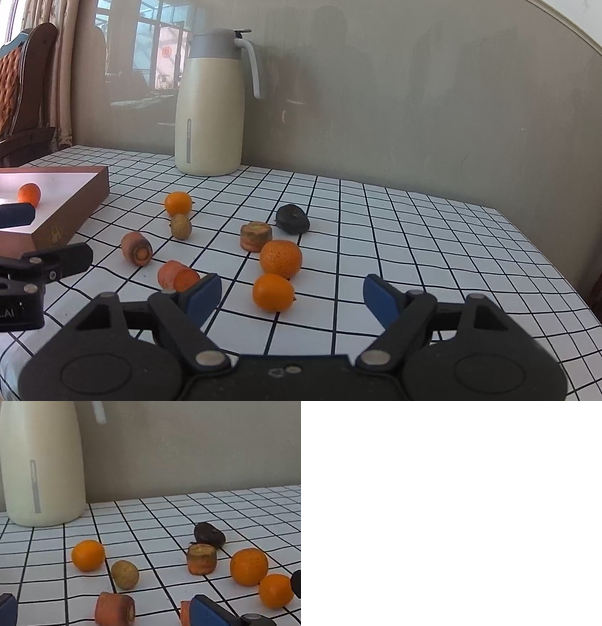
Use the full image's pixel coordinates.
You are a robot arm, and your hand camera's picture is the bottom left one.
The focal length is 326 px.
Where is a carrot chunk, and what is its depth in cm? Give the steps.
Location: (115, 611)
Edge pixels: (94, 610), (134, 614)
Apparent span = √((134 - 94)² + (614 - 610)²) = 40 px
Actual span ≈ 3.2 cm
Distance from the camera = focal length · actual span / apparent span = 326 · 3.2 / 40 = 26.1 cm
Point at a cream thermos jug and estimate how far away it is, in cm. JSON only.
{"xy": [41, 442], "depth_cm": 46.0}
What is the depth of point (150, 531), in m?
0.458
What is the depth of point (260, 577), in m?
0.286
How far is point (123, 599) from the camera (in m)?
0.246
